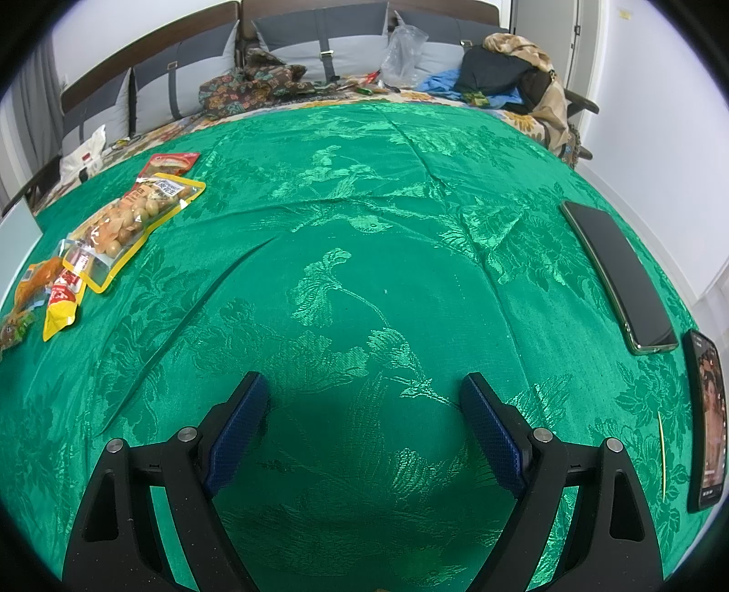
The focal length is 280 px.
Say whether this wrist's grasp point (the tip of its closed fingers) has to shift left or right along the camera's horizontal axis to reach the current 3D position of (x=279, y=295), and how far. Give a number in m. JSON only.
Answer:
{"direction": "left", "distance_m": 0.046}

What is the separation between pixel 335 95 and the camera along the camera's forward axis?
0.732m

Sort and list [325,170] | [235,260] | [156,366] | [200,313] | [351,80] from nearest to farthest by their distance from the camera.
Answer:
[156,366]
[200,313]
[235,260]
[325,170]
[351,80]

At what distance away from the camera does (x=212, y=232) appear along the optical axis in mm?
187

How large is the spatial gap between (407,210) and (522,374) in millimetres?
136

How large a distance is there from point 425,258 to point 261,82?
0.929 meters

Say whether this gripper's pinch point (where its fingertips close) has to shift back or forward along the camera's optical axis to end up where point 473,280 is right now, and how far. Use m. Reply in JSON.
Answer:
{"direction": "forward", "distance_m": 0.024}

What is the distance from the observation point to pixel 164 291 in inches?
6.00

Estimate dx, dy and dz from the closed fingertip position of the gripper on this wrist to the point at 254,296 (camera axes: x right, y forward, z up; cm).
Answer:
(-6.0, 1.9, 4.0)

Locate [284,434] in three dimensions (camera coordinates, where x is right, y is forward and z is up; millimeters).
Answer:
(-32, 105, -55)

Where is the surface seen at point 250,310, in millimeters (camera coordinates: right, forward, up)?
(-59, 143, -5)

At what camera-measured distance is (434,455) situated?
9.8cm

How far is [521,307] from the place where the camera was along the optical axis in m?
0.141

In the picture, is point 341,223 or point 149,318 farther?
point 341,223

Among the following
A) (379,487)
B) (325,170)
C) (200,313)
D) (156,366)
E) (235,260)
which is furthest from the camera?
(325,170)

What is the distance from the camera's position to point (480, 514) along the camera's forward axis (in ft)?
0.263

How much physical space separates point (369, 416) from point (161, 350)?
0.118 metres

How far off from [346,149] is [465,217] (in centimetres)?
15.8

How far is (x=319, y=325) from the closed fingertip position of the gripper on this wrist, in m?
0.034

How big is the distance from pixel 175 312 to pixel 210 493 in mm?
123

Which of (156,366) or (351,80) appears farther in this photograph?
(351,80)

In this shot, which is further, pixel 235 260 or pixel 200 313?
pixel 235 260

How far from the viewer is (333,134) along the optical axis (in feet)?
0.993

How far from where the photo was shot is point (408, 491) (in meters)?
0.089

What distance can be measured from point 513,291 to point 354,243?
10.2 cm

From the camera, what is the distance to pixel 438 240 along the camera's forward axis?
0.174 metres

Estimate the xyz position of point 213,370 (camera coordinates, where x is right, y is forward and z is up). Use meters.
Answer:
(-0.072, 0.121, -0.034)
